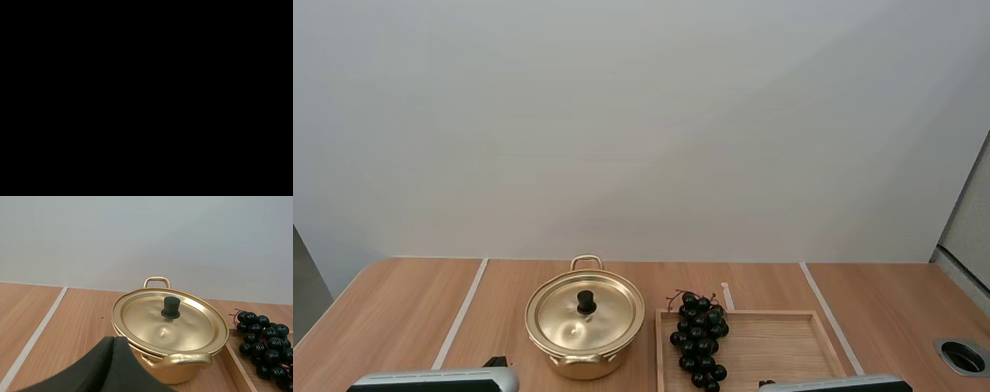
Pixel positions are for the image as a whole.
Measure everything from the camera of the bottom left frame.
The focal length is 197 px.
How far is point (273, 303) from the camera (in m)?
0.519
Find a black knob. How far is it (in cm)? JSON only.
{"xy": [171, 306], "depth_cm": 27.3}
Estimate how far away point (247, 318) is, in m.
0.339
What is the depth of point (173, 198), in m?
0.393
